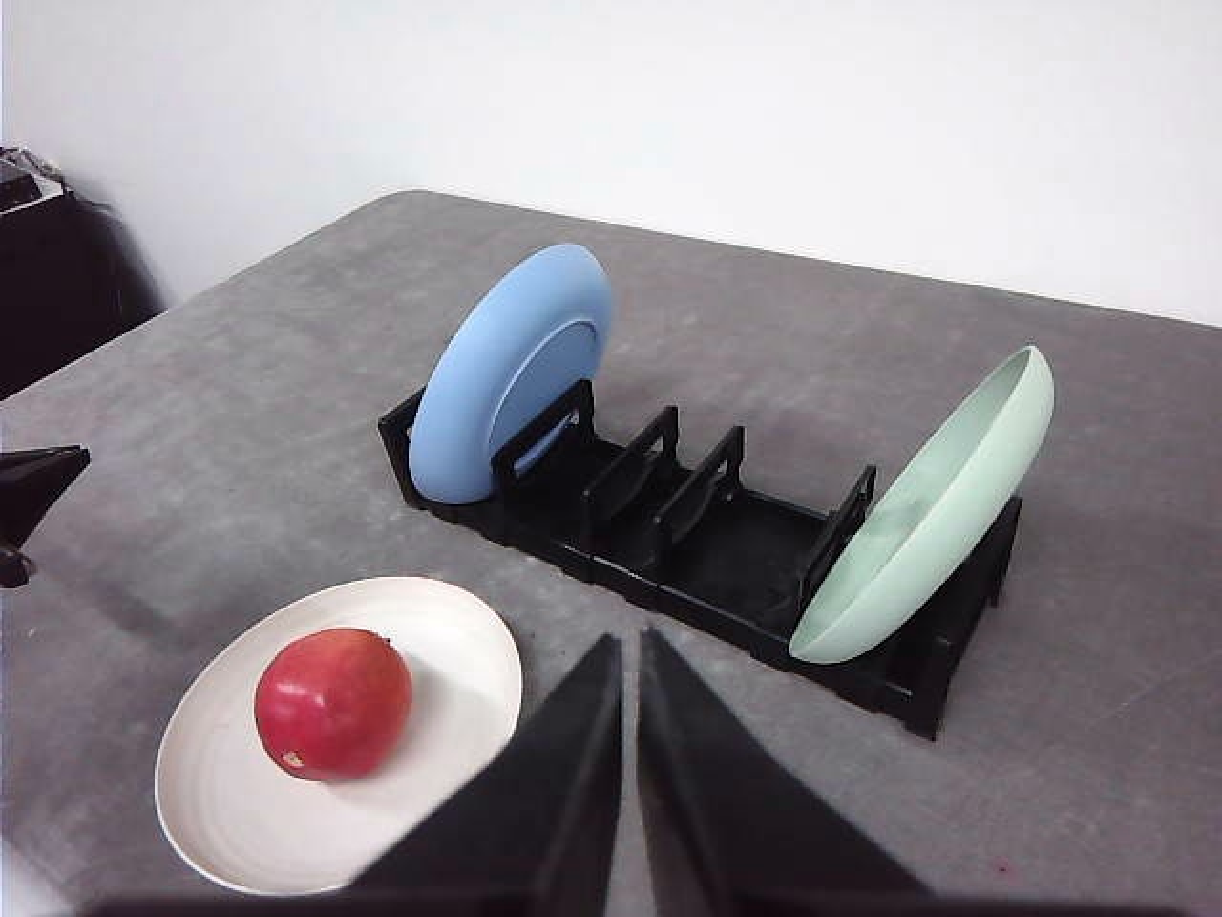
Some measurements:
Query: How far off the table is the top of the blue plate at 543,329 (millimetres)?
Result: 185 millimeters
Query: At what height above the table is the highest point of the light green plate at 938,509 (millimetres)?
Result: 188 millimeters
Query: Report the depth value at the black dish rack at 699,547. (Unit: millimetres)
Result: 581 millimeters
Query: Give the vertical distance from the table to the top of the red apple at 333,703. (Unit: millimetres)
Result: 81 millimeters
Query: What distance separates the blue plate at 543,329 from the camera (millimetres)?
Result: 534 millimeters
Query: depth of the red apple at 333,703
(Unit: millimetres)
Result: 435 millimeters
